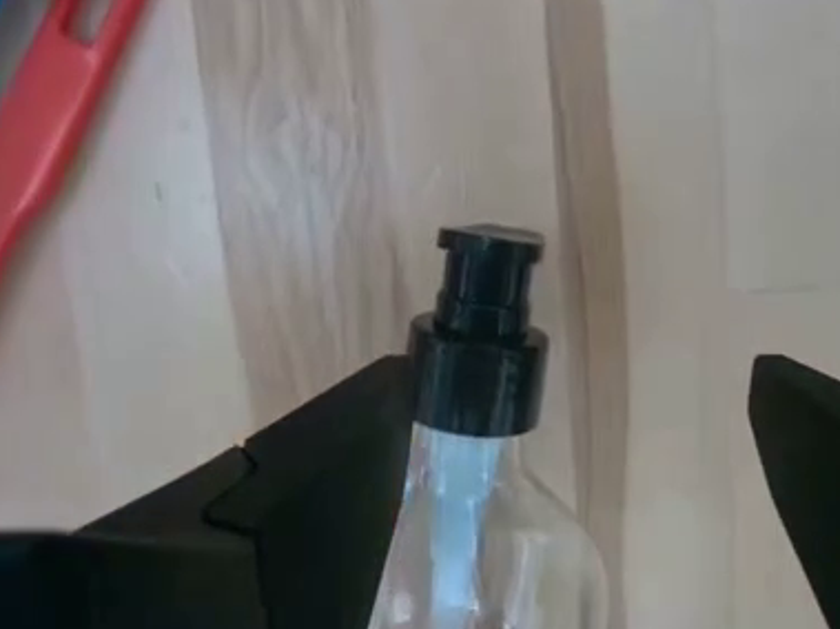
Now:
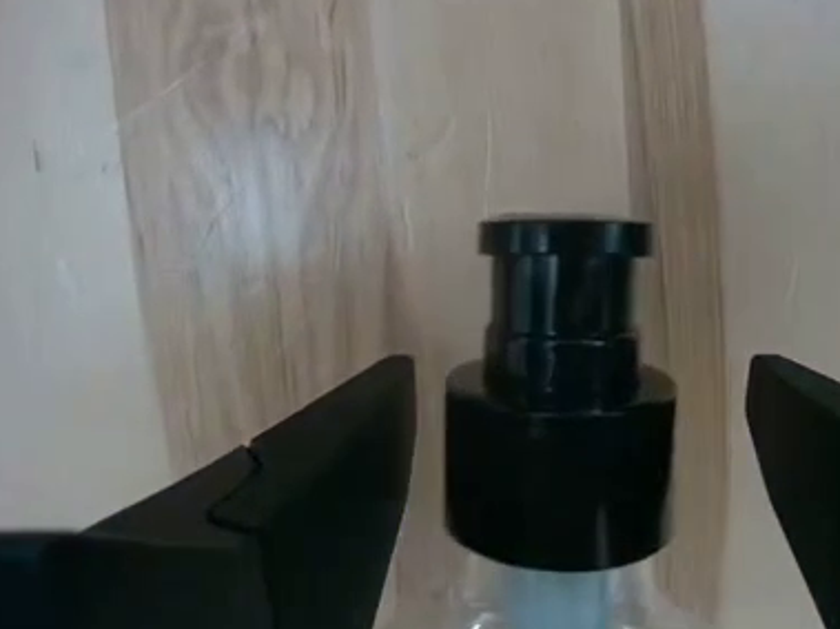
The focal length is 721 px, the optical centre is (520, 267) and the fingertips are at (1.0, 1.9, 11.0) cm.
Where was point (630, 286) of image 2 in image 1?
[528, 276]
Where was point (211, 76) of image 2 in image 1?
[274, 138]
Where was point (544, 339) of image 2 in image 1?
[469, 304]
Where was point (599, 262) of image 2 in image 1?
[509, 260]
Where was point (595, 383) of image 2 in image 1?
[500, 332]
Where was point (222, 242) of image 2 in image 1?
[282, 247]
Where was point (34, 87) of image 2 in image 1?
[155, 145]
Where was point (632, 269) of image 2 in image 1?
[529, 266]
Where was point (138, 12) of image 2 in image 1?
[224, 97]
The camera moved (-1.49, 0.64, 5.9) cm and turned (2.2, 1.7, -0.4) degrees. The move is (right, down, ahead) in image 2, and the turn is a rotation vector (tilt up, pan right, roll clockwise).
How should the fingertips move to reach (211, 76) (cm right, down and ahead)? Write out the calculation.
Match in image 1: (274, 138)
Lens distortion: small
Corrected for the turn = (274, 138) rotated by (-2.2, -1.7, 0.4) degrees = (252, 163)
Disparity in y = 163 - 76 = 87 px
Pixels from centre = 163 - 267 = -104 px
Depth = (focal length * move down - pixels from centre * move ahead) / disparity = (721 * 0.64 - (-104) * 5.9) / 87 = (461.44 - (-613.6)) / 87 = 1075.04 / 87 = 12.4 cm
Right of the camera = (x - centre x) * depth / focal length = (211 - 520) * 12.4 / 721 = -5.3 cm
Down from the camera = (y - centre y) * depth / focal length = (76 - 267) * 12.4 / 721 = -3.3 cm
Offset = (right, down, depth) - fingertips = (-5.3, -3.3, 12.4) - (1.0, 1.9, 11.0) = (-6.3, -5.2, 1.4) cm
Between the fingers? no
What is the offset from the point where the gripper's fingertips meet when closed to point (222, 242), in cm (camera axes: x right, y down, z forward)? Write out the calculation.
Match in image 1: (282, 247)
Lens distortion: small
Corrected for the turn = (282, 247) rotated by (-2.2, -1.7, 0.4) degrees = (258, 273)
Disparity in x = 258 - 222 = 36 px
Pixels from centre = 258 - 520 = -262 px
Depth = (focal length * move right - pixels from centre * move ahead) / disparity = (721 * (-1.49) - (-262) * 5.9) / 36 = (-1074.29 - (-1545.8)) / 36 = 471.51 / 36 = 13.1 cm
Right of the camera = (x - centre x) * depth / focal length = (222 - 520) * 13.1 / 721 = -5.4 cm
Down from the camera = (y - centre y) * depth / focal length = (242 - 267) * 13.1 / 721 = -0.5 cm
Offset = (right, down, depth) - fingertips = (-5.4, -0.5, 13.1) - (1.0, 1.9, 11.0) = (-6.4, -2.4, 2.1) cm
Between the fingers? no
